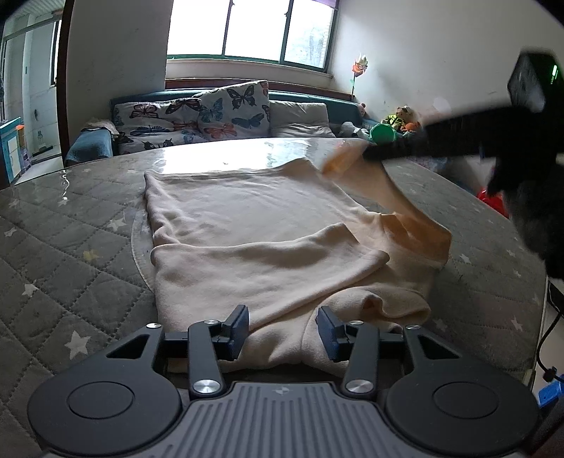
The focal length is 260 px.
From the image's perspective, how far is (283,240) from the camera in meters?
0.277

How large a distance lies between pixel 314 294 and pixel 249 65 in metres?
2.847

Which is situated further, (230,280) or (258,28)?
(258,28)

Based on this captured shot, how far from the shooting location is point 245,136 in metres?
1.788

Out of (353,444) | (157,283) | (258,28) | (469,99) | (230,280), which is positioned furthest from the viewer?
(258,28)

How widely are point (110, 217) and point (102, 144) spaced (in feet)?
3.446

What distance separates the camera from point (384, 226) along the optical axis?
12.17 inches

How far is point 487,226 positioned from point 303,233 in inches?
16.46

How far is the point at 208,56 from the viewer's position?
2070mm

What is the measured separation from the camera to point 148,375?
0.061m

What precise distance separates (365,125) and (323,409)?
9.174ft

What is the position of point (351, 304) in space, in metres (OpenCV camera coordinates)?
(0.050, 0.040, 0.182)

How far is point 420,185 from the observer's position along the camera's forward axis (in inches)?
20.60

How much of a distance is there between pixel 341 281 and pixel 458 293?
0.150 meters

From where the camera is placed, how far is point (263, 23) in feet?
6.783

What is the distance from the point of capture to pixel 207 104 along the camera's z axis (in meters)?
1.569

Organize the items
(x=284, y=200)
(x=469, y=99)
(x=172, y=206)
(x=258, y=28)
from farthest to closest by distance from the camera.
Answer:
(x=258, y=28), (x=469, y=99), (x=284, y=200), (x=172, y=206)

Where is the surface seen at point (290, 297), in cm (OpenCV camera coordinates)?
(0.7, 3.7, 19.5)

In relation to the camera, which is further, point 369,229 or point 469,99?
point 469,99

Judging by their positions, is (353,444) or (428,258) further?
(428,258)

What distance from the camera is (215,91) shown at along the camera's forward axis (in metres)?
1.570

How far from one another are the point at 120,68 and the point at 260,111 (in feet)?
3.715

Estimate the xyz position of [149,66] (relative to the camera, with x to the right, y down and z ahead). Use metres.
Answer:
(-0.953, -1.316, 1.372)
